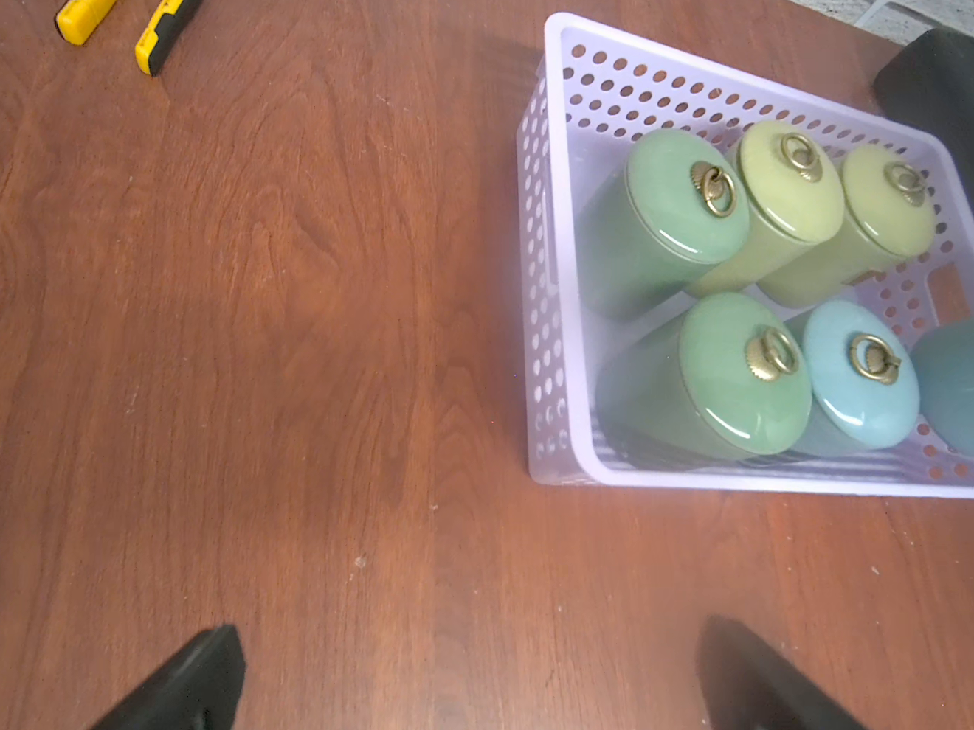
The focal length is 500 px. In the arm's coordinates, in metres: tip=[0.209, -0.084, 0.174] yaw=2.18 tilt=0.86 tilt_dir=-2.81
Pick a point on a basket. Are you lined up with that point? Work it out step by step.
Basket: pixel (620, 86)
Where the gripper would land if it went straight down: (374, 580)
Offset right in the image ≈ 0.142 m
Offset up in the image ≈ 0.293 m
Image right, in the arm's axes = (cos(yaw), sin(yaw)) = (cos(2.18), sin(2.18)) = (-0.572, 0.820)
Image up, in the arm's axes = (-sin(yaw), cos(yaw)) = (-0.820, -0.572)
Move = offset right * image right + offset up * image up = 0.142 * (-0.572, 0.820) + 0.293 * (-0.820, -0.572) = (-0.321, -0.051) m
New position = tip + move = (0.209, -0.084) + (-0.321, -0.051) = (-0.112, -0.135) m
Distance to move = sqrt((-0.321)^2 + (-0.051)^2) = 0.325 m
Lined up (within 0.02 m)? 0.325 >= 0.02, so no
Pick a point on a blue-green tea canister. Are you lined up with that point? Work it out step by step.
Blue-green tea canister: pixel (857, 357)
Where the gripper would land if it went straight down: (374, 580)
Offset right in the image ≈ 0.232 m
Offset up in the image ≈ 0.102 m
Image right, in the arm's axes = (cos(yaw), sin(yaw)) = (cos(2.18), sin(2.18)) = (-0.572, 0.820)
Image up, in the arm's axes = (-sin(yaw), cos(yaw)) = (-0.820, -0.572)
Move = offset right * image right + offset up * image up = 0.232 * (-0.572, 0.820) + 0.102 * (-0.820, -0.572) = (-0.216, 0.132) m
New position = tip + move = (0.209, -0.084) + (-0.216, 0.132) = (-0.007, 0.048) m
Distance to move = sqrt((-0.216)^2 + 0.132^2) = 0.253 m
Lined up (within 0.02 m)? 0.253 >= 0.02, so no
